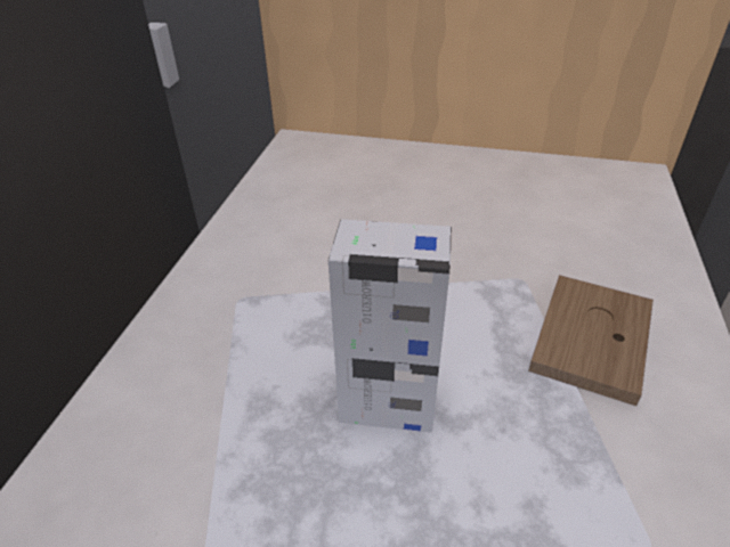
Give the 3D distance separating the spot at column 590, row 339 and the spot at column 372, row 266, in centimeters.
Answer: 28.7 centimeters.
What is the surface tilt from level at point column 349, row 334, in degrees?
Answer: 90°.
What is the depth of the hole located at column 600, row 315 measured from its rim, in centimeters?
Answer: 0.3 centimeters.
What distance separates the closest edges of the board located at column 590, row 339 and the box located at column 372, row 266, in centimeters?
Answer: 9.4 centimeters.
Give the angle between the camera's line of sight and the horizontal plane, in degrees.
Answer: 40°.
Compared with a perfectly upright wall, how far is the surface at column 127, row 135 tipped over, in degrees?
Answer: 0°.
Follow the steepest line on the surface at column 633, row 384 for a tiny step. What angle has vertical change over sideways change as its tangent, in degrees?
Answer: 0°.
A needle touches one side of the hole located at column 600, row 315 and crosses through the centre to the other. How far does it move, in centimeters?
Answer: 2.6 centimeters.
